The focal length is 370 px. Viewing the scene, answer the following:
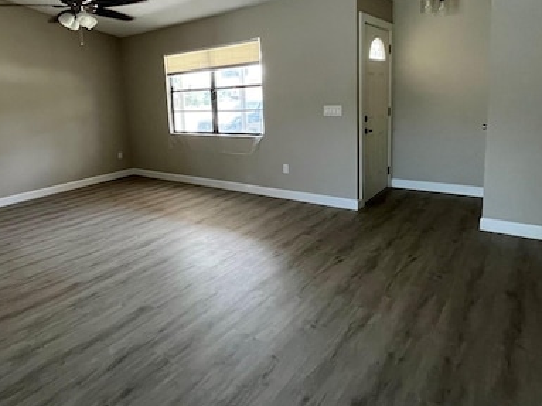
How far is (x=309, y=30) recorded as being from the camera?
4.33 m

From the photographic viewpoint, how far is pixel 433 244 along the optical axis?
3.60 m

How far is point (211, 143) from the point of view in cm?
573

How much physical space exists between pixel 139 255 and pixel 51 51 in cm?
408

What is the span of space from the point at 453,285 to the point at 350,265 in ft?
2.40

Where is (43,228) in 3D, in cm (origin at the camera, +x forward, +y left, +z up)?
(421, 269, -28)

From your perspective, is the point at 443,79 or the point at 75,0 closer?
the point at 75,0

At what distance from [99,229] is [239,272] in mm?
1984

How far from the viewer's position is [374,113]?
4718 millimetres

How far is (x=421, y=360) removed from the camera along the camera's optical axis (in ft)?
7.11

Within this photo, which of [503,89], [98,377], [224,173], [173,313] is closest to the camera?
[98,377]

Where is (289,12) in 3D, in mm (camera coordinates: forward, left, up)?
(4411, -224, 2410)

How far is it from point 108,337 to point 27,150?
432 centimetres

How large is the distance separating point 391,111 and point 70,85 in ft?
16.6

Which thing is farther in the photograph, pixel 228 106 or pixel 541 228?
pixel 228 106

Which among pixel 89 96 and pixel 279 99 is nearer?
pixel 279 99

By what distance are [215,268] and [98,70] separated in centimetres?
481

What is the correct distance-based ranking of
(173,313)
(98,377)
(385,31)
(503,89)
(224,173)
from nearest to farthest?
(98,377)
(173,313)
(503,89)
(385,31)
(224,173)

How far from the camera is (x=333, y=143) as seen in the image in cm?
453

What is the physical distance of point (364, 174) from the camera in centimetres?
460

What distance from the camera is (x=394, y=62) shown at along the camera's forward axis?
16.5 feet

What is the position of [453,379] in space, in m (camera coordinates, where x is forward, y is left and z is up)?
(2.04, -0.87, -0.83)

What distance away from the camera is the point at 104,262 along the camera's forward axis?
333cm
